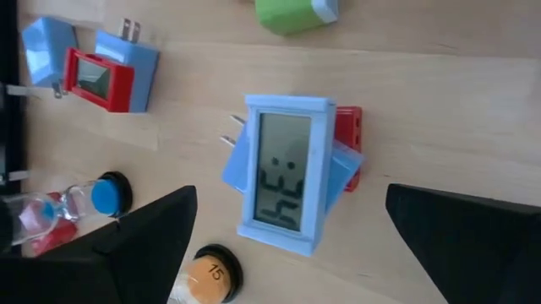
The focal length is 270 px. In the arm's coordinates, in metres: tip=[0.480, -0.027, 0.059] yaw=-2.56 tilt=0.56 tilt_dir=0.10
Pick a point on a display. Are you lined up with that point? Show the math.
Display: pixel (283, 172)
Spot straight below the gripper: (298, 196)
Gap right in the image ≈ -0.006 m
Gap up in the image ≈ 0.009 m
Image right, in the arm's axes = (cos(yaw), sin(yaw)) = (cos(-2.56), sin(-2.56)) = (-0.836, -0.549)
Image up, in the arm's axes = (-sin(yaw), cos(yaw)) = (0.549, -0.836)
Move = gap right * image right + gap up * image up = -0.006 * (-0.836, -0.549) + 0.009 * (0.549, -0.836) = (0.010, -0.004) m
Goal = tip + move = (0.480, -0.027) + (0.010, -0.004) = (0.490, -0.031) m
Length of the move = sqrt(0.010^2 + (-0.004)^2) = 0.011 m
Lined up (within 0.02 m)? 0.011 < 0.02, so yes
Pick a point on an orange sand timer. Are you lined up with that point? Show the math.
Orange sand timer: pixel (211, 270)
Spot straight below the gripper: (298, 196)
Gap right in the image ≈ -0.084 m
Gap up in the image ≈ -0.077 m
Image right, in the arm's axes = (cos(yaw), sin(yaw)) = (cos(-2.56), sin(-2.56)) = (-0.836, -0.549)
Image up, in the arm's axes = (-sin(yaw), cos(yaw)) = (0.549, -0.836)
Move = gap right * image right + gap up * image up = -0.084 * (-0.836, -0.549) + (-0.077) * (0.549, -0.836) = (0.028, 0.110) m
Goal = tip + move = (0.480, -0.027) + (0.028, 0.110) = (0.508, 0.083) m
Length of the move = sqrt(0.028^2 + 0.110^2) = 0.114 m
Lined up (within 0.02 m)? 0.114 >= 0.02, so no
